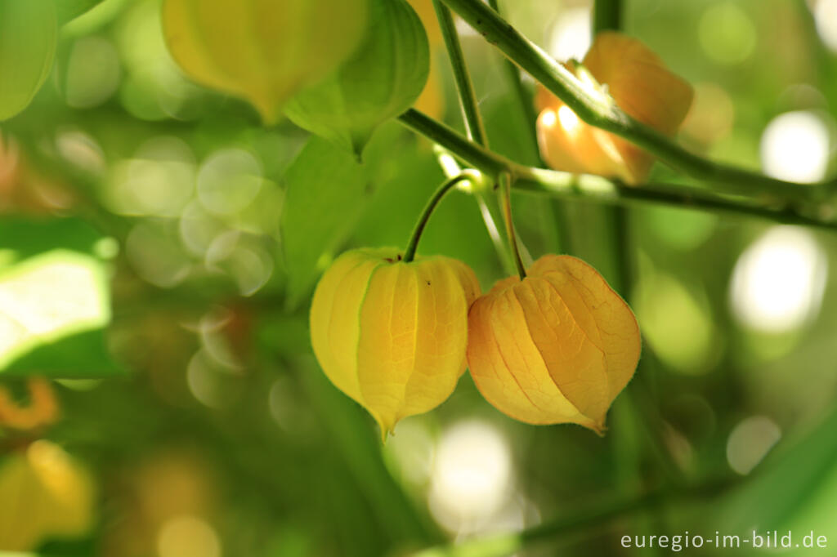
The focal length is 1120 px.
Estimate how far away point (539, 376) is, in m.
0.248
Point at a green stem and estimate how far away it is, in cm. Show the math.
Location: (511, 222)
Endpoints: (502, 173), (521, 279)
Size in the image = √((521 - 502)² + (279 - 173)²) = 108 px
True size ≈ 2.3 cm
Distance = focal length · true size / size in the image = 1120 · 2.3 / 108 = 23.9 cm
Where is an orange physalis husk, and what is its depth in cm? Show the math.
Location: (392, 329)
Endpoints: (391, 247), (391, 430)
Size in the image = 430 - 247 = 183 px
True size ≈ 4.1 cm
Distance = focal length · true size / size in the image = 1120 · 4.1 / 183 = 25.1 cm
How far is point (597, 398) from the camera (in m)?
0.251
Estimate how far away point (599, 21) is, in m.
0.321
